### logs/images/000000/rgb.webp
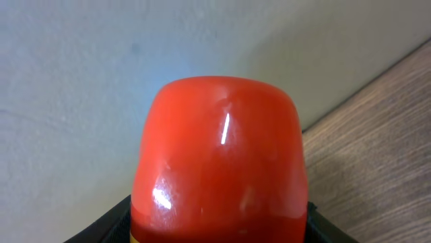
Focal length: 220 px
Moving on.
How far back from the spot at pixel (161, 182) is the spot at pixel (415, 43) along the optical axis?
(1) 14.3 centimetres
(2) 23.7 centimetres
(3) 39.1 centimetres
(1)
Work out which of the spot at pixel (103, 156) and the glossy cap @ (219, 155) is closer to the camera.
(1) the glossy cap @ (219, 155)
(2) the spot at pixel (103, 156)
(1)
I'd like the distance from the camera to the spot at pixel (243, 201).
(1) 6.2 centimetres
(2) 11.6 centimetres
(1)
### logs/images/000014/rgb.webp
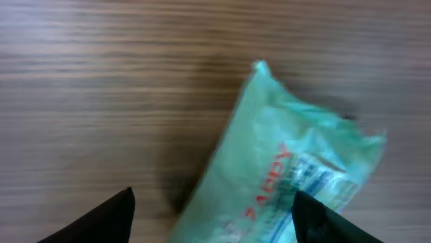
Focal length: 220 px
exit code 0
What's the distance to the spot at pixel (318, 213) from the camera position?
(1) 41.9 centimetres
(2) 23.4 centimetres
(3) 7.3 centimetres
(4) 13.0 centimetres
(3)
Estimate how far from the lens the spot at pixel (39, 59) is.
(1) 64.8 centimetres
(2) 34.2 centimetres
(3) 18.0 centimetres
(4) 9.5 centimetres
(4)
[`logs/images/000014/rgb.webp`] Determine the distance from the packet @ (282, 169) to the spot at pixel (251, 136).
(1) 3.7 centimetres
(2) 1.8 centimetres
(2)
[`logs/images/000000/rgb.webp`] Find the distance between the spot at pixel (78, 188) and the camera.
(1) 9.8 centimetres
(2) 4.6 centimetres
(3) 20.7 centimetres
(3)
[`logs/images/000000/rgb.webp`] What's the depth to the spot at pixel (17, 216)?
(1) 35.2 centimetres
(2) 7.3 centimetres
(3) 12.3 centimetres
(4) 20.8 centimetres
(4)
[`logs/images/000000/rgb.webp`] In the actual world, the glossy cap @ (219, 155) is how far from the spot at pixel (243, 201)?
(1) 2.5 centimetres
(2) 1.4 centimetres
(2)
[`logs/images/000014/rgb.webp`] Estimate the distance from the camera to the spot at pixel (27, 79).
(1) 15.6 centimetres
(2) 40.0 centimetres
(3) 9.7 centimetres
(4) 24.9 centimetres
(3)
